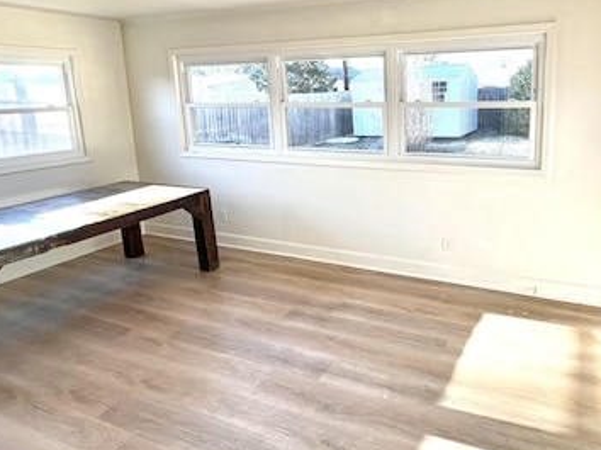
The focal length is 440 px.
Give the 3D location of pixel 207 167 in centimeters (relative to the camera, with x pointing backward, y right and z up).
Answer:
(-479, -88, 62)

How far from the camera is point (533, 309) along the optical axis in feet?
9.79

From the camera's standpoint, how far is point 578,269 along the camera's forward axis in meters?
2.93

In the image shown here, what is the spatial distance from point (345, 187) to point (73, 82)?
2.83 metres

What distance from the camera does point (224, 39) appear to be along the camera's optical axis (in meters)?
4.19

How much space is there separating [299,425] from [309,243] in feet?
7.00

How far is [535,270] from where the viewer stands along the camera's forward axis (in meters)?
3.12

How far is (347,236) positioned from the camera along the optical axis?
404 cm

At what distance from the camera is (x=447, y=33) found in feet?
9.73

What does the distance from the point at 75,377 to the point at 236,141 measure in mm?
2453

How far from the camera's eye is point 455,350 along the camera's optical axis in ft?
8.80

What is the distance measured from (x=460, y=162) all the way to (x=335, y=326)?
5.07 ft

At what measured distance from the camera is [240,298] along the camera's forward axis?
3.72m

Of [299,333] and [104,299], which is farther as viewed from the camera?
[104,299]

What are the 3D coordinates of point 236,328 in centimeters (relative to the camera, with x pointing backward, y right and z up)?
(-328, -38, -68)

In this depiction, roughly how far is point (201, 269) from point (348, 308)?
157cm

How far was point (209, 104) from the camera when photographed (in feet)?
15.3

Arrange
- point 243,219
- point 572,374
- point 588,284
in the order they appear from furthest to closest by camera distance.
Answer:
point 243,219, point 588,284, point 572,374

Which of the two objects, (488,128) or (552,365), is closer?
(552,365)

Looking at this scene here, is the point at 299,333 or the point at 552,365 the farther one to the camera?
the point at 299,333

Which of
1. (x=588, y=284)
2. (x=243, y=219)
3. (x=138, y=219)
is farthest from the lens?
(x=243, y=219)

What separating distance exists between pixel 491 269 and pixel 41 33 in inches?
174

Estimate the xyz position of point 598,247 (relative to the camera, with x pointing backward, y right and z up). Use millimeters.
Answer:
(-2805, 2120, -172)
